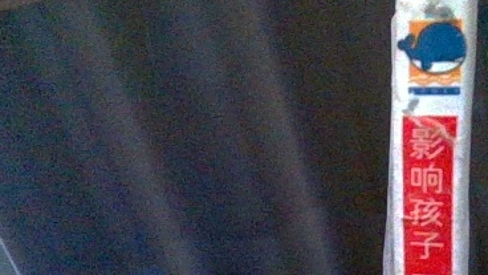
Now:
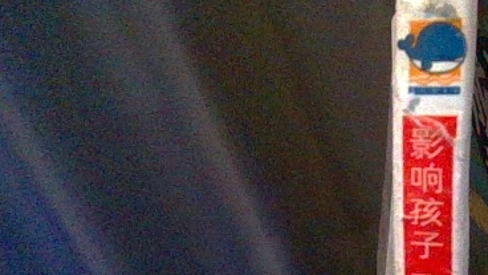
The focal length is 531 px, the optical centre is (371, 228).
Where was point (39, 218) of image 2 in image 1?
[114, 168]
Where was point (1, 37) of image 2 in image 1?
[108, 6]
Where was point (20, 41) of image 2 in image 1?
[124, 12]
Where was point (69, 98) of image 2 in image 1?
[158, 66]
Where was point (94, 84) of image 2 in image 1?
[182, 57]
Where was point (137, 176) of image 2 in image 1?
[206, 141]
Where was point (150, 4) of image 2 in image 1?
out of view
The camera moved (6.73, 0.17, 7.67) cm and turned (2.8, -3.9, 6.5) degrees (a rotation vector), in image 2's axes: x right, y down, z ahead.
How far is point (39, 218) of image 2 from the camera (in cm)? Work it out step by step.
Same point in image 1: (114, 168)
Lens distortion: small
Without the rotation = (114, 168) rotated by (-2.8, 3.9, -6.5) degrees = (154, 222)
Parallax in x = 154 - 39 = 115 px
Pixels from centre = 154 - 371 = -217 px
Depth = (focal length * move right - pixels from centre * move ahead) / parallax = (531 * 6.73 - (-217) * 7.67) / 115 = (3573.63 - (-1664.39)) / 115 = 5238.02 / 115 = 45.5 cm
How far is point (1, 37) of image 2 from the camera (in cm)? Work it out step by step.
Same point in image 1: (108, 6)
Lens distortion: small
Without the rotation = (108, 6) rotated by (-2.8, 3.9, -6.5) degrees = (135, 70)
Parallax in x = 135 - 1 = 134 px
Pixels from centre = 135 - 371 = -236 px
Depth = (focal length * move right - pixels from centre * move ahead) / parallax = (531 * 6.73 - (-236) * 7.67) / 134 = (3573.63 - (-1810.12)) / 134 = 5383.75 / 134 = 40.2 cm
